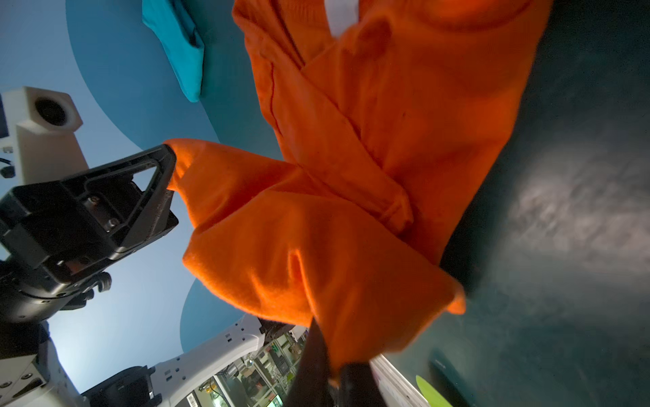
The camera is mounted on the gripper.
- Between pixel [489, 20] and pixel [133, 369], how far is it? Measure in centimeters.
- 59.9 centimeters
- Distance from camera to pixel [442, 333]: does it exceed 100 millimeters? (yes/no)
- yes
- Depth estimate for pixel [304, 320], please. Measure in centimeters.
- 9.7 centimeters
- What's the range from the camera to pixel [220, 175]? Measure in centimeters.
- 14.8 centimeters
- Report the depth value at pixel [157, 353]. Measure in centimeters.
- 73.1 centimeters
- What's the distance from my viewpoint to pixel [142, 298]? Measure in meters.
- 0.655 meters
